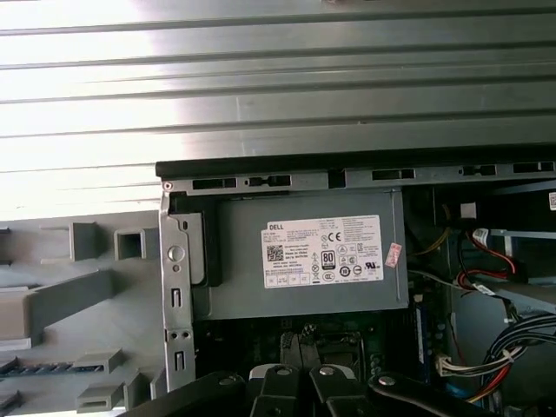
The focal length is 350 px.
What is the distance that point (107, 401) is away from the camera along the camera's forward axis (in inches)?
13.51

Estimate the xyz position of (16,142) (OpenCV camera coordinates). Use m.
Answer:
(-0.290, -0.078, 0.379)

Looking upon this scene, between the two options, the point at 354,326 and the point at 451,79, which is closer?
the point at 354,326

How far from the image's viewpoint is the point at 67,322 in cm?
36.6

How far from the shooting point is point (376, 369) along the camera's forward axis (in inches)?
14.10

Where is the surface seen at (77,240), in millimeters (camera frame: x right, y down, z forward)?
(-198, 27, 339)

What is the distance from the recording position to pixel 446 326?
366mm

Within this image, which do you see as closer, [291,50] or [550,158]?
[550,158]

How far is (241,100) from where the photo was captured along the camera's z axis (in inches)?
15.12

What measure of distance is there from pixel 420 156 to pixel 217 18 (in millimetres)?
297

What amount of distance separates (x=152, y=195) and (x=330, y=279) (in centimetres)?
24.0

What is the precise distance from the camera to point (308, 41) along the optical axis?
1.270 ft

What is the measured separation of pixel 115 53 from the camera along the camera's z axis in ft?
1.258

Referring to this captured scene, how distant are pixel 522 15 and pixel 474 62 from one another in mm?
79

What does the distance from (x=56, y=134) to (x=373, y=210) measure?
1.171 ft

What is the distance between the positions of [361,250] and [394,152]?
2.58 inches

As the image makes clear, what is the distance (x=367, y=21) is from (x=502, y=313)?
363 mm

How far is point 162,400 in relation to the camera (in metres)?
0.087

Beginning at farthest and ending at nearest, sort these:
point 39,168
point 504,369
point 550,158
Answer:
point 39,168
point 504,369
point 550,158

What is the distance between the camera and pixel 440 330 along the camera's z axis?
0.361 metres

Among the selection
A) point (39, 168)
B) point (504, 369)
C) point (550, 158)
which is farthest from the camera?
point (39, 168)

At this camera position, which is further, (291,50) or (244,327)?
(291,50)

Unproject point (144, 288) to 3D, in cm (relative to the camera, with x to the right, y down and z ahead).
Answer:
(-14.3, 8.2, 37.1)
